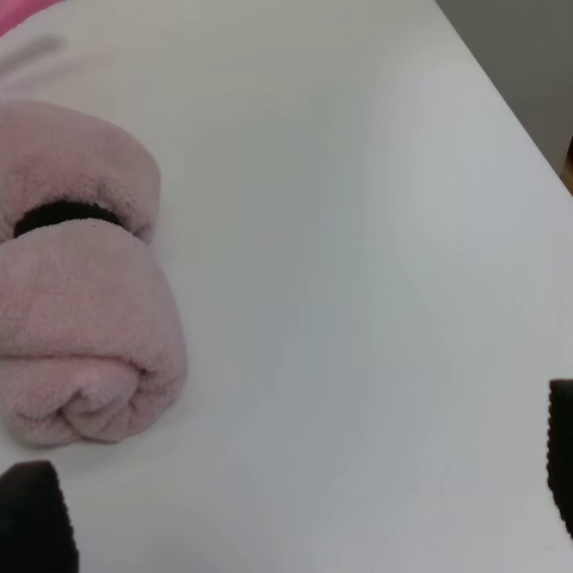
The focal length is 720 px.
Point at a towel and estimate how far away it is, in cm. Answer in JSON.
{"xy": [75, 319], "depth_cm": 32.7}
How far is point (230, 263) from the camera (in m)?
0.420
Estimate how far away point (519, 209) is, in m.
0.448
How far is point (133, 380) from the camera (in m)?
0.345
